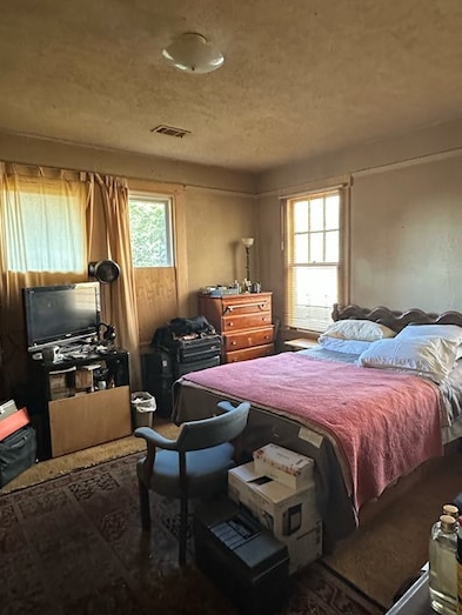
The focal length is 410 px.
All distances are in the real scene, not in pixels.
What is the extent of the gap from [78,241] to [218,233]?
167cm

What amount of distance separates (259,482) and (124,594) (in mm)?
775

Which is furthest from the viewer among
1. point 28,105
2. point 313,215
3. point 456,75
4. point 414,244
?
point 313,215

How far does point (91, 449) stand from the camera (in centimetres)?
353

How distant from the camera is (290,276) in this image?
5.10 metres

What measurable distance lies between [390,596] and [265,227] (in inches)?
167

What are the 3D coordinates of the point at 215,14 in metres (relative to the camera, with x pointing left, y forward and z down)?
(0.06, 2.00, -1.42)

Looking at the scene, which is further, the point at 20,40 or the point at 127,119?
the point at 127,119

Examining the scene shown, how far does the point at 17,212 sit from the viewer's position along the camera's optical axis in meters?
3.77

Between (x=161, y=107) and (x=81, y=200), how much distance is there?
1.39 m

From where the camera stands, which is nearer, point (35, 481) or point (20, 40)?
point (20, 40)

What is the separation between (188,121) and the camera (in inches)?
136

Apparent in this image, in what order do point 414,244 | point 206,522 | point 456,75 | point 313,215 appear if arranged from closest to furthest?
point 206,522, point 456,75, point 414,244, point 313,215

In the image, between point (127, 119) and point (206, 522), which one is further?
point (127, 119)

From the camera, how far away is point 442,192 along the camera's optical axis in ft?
11.4

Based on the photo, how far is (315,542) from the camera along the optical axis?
2.00m

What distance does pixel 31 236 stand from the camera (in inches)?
152

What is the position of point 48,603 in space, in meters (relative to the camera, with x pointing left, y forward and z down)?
(0.80, 1.89, 1.32)

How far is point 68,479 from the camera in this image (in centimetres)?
302

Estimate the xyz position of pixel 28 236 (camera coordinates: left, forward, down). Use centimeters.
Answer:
(179, 384, -63)

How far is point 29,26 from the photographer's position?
2.14m

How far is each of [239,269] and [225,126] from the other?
2.07 metres

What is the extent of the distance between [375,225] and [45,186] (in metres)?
3.17
